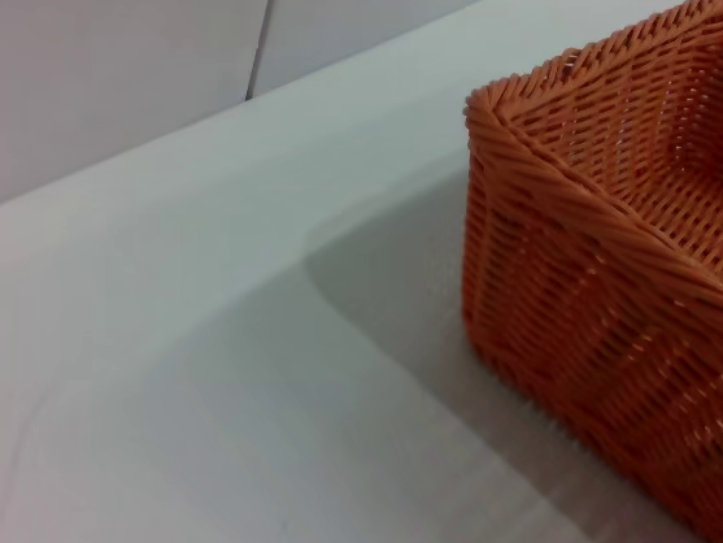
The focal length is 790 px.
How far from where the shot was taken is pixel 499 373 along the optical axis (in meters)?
0.304

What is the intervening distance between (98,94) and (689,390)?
233mm

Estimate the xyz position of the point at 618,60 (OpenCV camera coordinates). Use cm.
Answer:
(10.7, -8.8, 33.9)

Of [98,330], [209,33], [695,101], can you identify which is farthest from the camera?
[695,101]

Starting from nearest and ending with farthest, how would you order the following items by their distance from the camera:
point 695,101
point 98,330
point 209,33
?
point 98,330, point 209,33, point 695,101

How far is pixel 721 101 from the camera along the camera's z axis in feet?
1.421

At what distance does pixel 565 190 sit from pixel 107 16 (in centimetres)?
17.4

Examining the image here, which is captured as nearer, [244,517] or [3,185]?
[244,517]

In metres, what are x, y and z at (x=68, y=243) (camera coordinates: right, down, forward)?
(-0.109, -0.010, 0.292)

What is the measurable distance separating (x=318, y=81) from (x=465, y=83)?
97 millimetres

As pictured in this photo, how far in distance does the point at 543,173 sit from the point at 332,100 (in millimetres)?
210

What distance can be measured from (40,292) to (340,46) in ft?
0.778

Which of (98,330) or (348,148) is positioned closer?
(98,330)

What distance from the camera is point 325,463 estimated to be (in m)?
0.257

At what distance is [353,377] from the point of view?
0.286 metres

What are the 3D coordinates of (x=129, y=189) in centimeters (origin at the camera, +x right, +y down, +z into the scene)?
(-9.5, -3.4, 32.3)

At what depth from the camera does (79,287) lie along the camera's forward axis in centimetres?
27.9

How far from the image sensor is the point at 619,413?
0.871 ft

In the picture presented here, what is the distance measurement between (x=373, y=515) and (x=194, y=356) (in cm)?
8.1

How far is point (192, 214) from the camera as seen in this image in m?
0.323

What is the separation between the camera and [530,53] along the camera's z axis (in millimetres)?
532

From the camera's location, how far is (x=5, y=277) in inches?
10.72

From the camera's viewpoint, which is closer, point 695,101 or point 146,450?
point 146,450
